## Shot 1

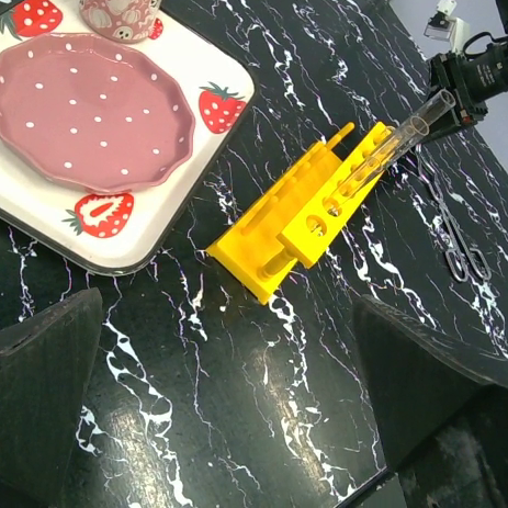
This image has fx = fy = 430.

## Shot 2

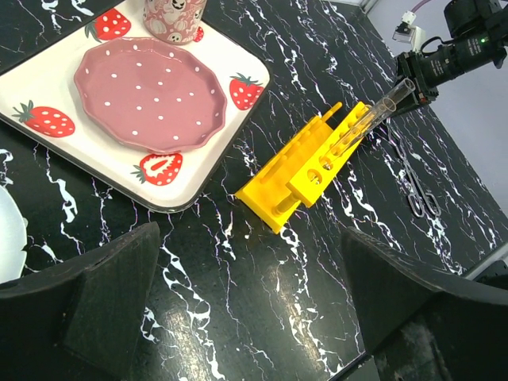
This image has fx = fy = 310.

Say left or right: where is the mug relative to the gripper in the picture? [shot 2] Left.
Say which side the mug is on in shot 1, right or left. Left.
